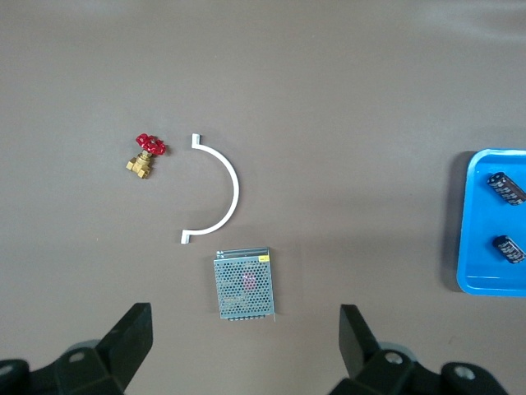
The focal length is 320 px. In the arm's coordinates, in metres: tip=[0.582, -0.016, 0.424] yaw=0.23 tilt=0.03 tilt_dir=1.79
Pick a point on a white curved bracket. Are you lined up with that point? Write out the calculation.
White curved bracket: pixel (196, 137)
Spot straight below the gripper: (260, 221)
Offset right in the image ≈ -0.110 m
Offset up in the image ≈ 0.153 m
Image right, in the arm's axes = (cos(yaw), sin(yaw)) = (cos(0.23), sin(0.23)) = (0.974, 0.228)
Image up, in the arm's axes = (-sin(yaw), cos(yaw)) = (-0.228, 0.974)
Move = offset right · image right + offset up · image up = -0.110 · (0.974, 0.228) + 0.153 · (-0.228, 0.974) = (-0.142, 0.124) m
New position = tip + move = (0.582, -0.016) + (-0.142, 0.124) = (0.440, 0.108) m
Length of the move = √((-0.142)² + 0.124²) = 0.189 m
Lined up (within 0.02 m)? 0.189 ≥ 0.02, so no
